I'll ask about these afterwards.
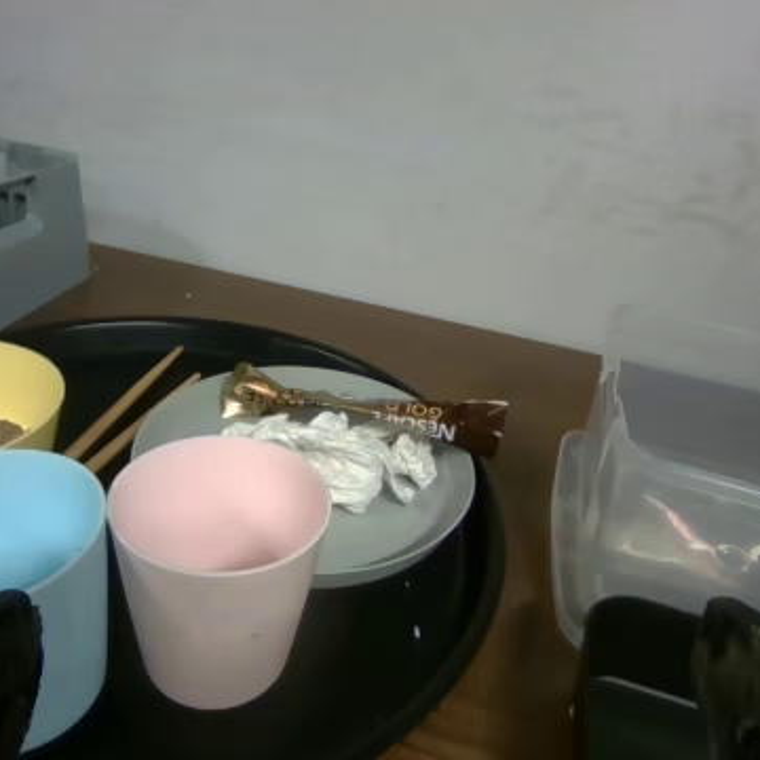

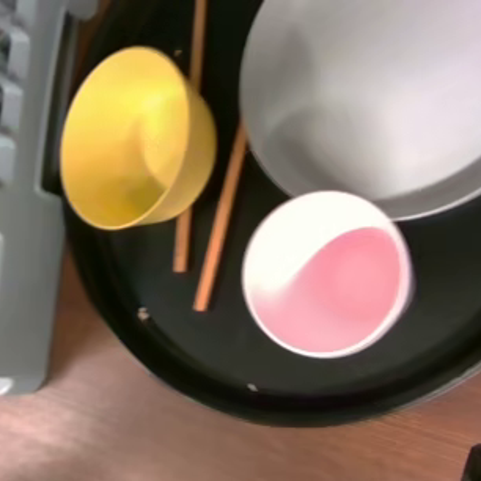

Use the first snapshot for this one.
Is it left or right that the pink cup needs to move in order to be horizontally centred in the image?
Right.

